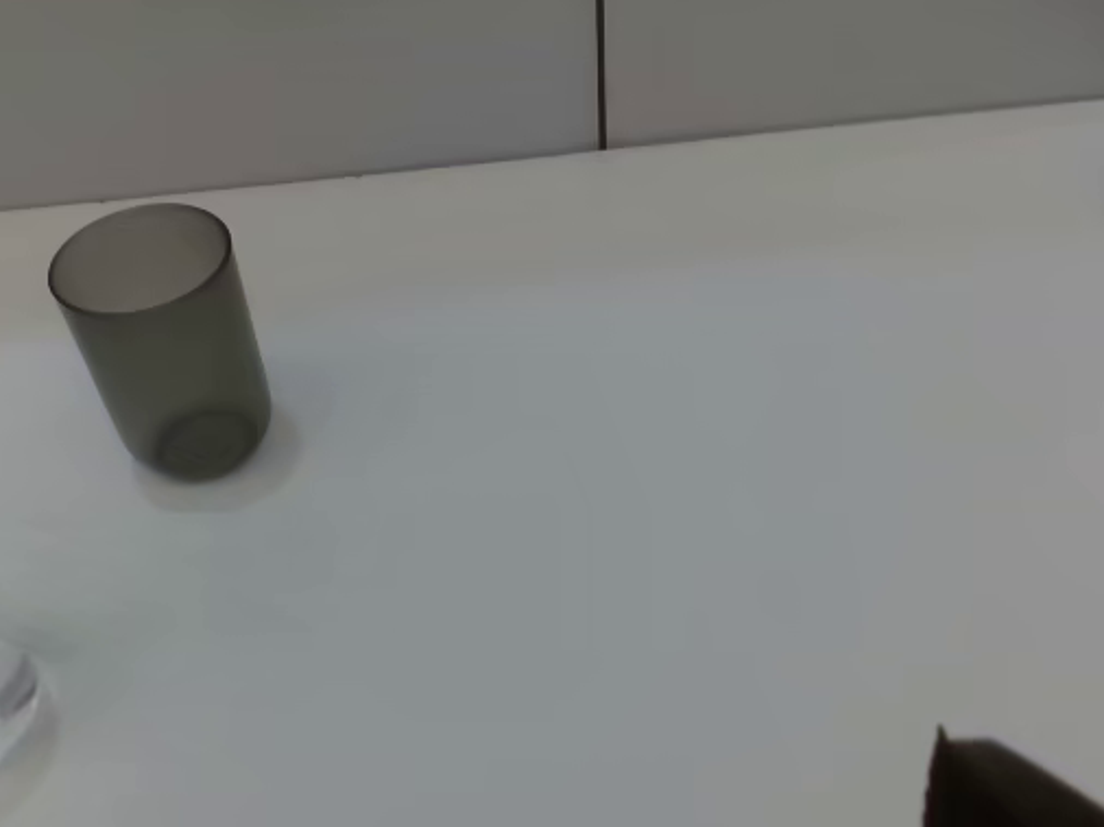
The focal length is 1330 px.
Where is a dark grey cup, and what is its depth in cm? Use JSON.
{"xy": [145, 282], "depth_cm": 51.1}
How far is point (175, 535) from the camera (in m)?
0.502
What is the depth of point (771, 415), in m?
0.514
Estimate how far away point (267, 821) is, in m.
0.416
